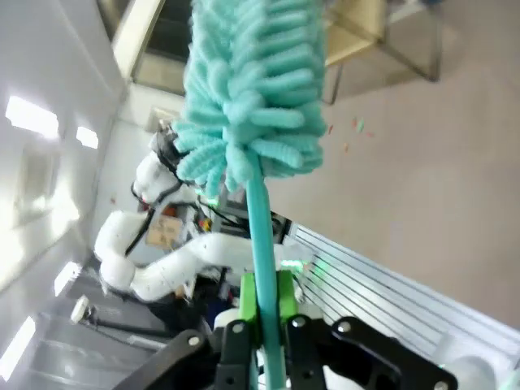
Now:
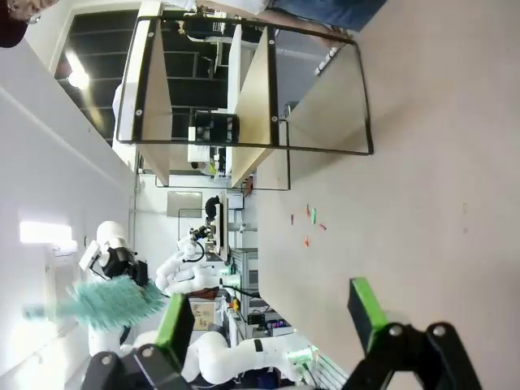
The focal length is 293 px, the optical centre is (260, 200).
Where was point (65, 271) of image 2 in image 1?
[39, 162]
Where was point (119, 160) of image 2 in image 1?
[114, 62]
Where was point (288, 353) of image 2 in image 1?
[282, 261]
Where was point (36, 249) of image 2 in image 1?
[19, 131]
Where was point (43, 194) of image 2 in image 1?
[40, 76]
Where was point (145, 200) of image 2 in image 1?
[128, 109]
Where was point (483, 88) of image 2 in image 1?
out of view
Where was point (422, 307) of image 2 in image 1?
[466, 192]
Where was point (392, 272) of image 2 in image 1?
[440, 167]
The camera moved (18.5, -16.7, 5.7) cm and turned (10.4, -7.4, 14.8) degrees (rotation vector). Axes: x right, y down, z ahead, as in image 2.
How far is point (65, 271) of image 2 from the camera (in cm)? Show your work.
In image 1: (39, 162)
Lens distortion: too large to triangulate
Estimated depth ≈ 266.3 cm
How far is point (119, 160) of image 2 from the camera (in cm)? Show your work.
In image 1: (114, 62)
Lens distortion: too large to triangulate
Estimated depth ≈ 482.6 cm
